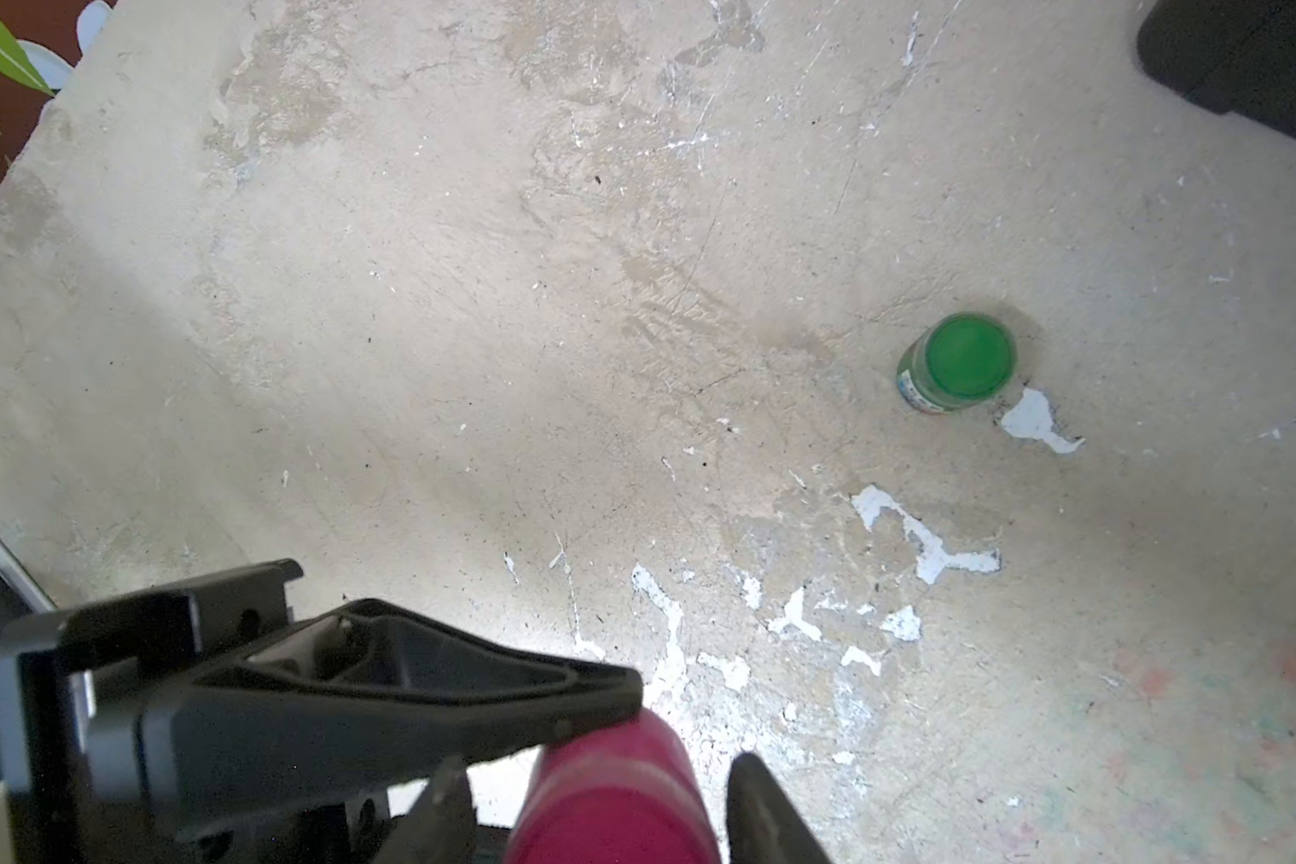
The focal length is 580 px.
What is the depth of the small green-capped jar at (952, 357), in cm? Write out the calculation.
True size ≈ 3.3 cm
Edge pixels: (939, 322), (971, 407)
Apparent size = √((971 − 939)² + (407 − 322)²) = 91 px
Distance from the camera = focal length × true size ÷ apparent size = 580 × 3.3 ÷ 91 = 21.0 cm
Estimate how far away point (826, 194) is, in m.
0.27
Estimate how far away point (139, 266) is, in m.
0.34
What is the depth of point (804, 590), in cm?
25.6
